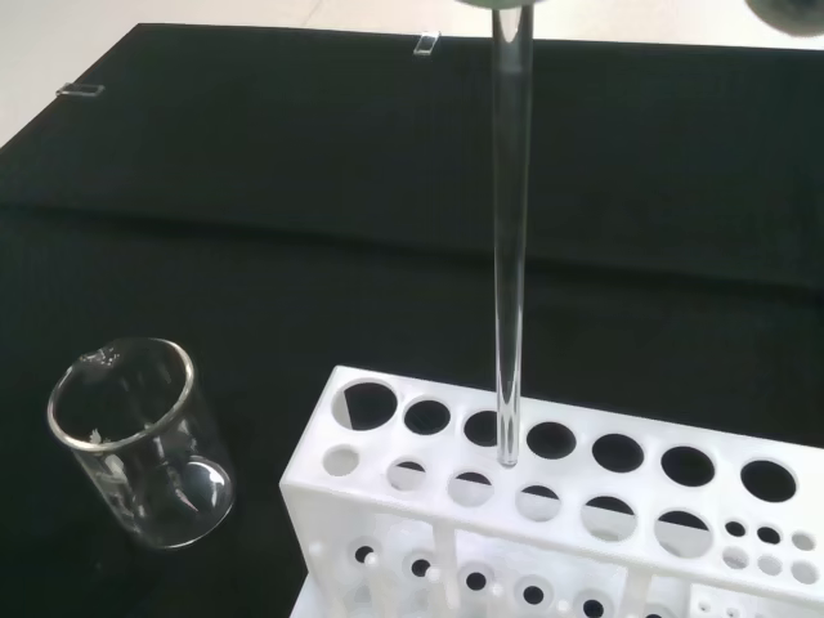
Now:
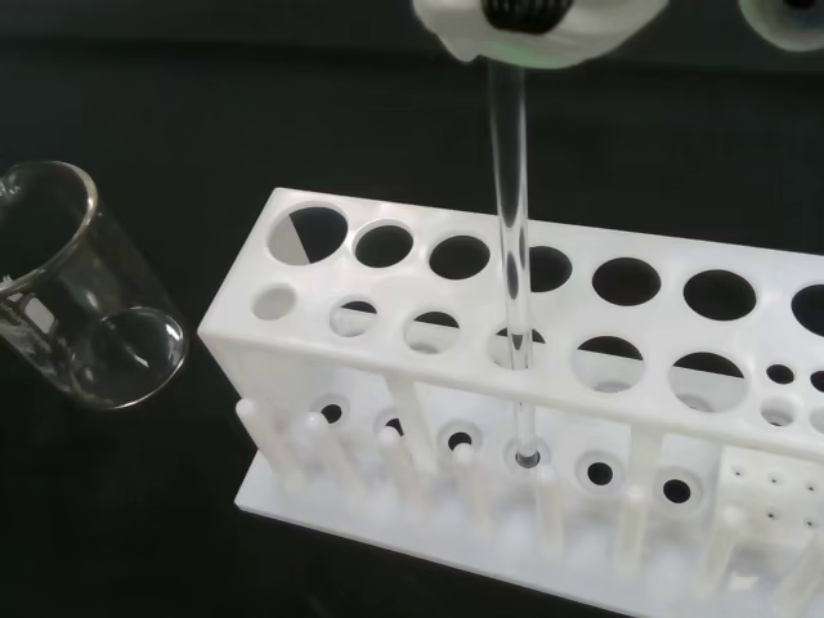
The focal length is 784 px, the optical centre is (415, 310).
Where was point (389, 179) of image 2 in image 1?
[405, 350]
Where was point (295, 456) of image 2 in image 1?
[341, 591]
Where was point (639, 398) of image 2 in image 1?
[634, 545]
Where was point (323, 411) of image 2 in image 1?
[357, 552]
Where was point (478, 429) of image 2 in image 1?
[491, 570]
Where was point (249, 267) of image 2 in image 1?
[319, 431]
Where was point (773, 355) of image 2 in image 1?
[729, 514]
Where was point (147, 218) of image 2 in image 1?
hidden
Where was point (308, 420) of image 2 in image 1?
[368, 560]
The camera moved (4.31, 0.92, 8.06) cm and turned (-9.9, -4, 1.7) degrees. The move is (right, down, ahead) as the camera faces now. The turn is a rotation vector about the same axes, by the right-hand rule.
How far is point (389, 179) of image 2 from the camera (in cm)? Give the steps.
In image 1: (405, 350)
Lens distortion: small
With the camera's turn undone = (405, 350) rotated by (9.9, 4, -1.7) degrees = (459, 213)
Shift in x = 459 - 389 = 70 px
Pixels from centre = 459 - 415 = 44 px
Depth = (focal length · move right - pixels from centre · move ahead) / shift = (784 · 4.31 - 44 · 8.06) / 70 = (3379.04 - 354.64) / 70 = 3024.4 / 70 = 43.2 cm
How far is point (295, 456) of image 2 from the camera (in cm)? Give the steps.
In image 1: (341, 591)
Lens distortion: small
With the camera's turn undone = (341, 591) rotated by (9.9, 4, -1.7) degrees = (404, 446)
Shift in x = 404 - 295 = 109 px
Pixels from centre = 404 - 415 = -11 px
Depth = (focal length · move right - pixels from centre · move ahead) / shift = (784 · 4.31 - (-11) · 8.06) / 109 = (3379.04 - (-88.66)) / 109 = 3467.7 / 109 = 31.8 cm
